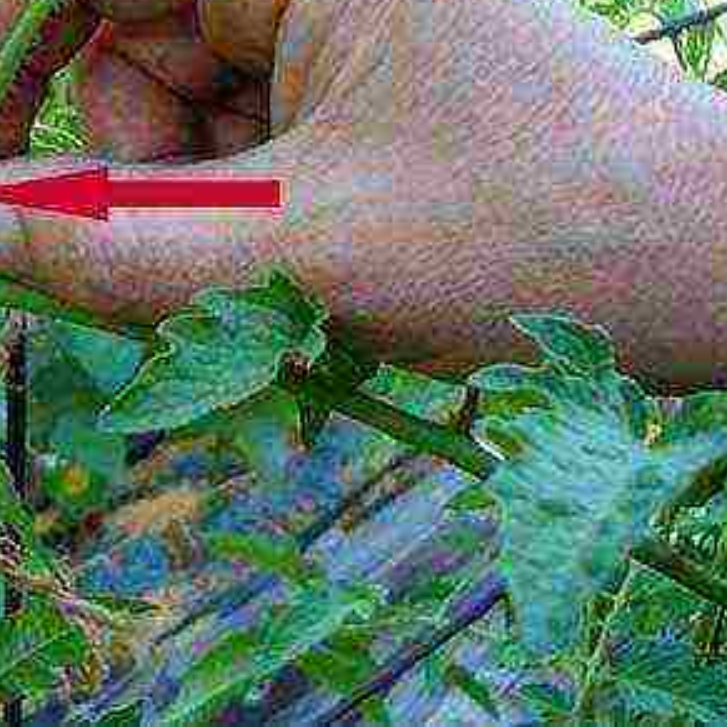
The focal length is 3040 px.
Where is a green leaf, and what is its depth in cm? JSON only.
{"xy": [575, 478], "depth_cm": 56.5}
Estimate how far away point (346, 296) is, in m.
0.692
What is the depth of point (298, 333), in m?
0.652
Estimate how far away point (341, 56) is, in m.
0.710
